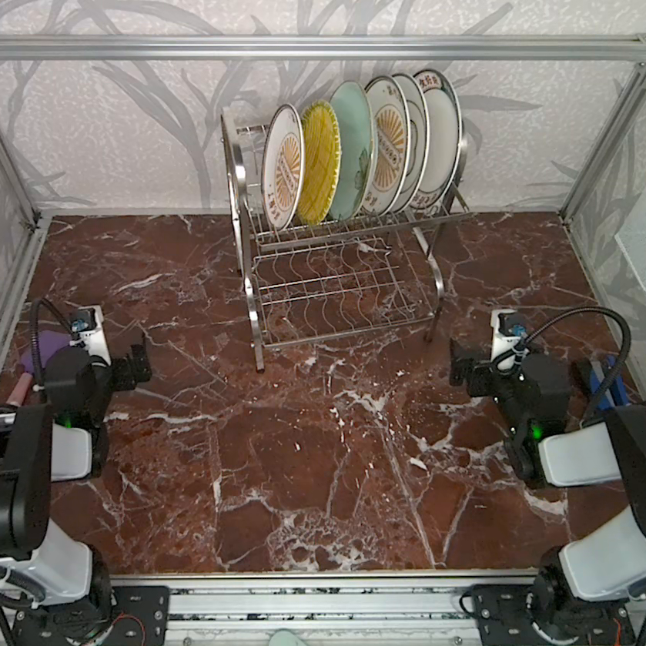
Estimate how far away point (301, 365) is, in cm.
100.2
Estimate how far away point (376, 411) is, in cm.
94.8
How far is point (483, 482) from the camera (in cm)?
87.3
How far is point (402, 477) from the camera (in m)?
0.876
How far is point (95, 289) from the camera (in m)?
1.119
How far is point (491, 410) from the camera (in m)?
0.951
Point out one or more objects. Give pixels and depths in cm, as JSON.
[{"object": "white plate green text rim", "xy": [444, 152], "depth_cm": 79.5}, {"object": "white plate black quatrefoil", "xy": [411, 89], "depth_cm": 75.3}]
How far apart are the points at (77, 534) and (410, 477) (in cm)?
50.4
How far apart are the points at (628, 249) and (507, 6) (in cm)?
44.5
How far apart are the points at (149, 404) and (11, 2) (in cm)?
70.0
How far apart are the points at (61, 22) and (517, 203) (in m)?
1.000
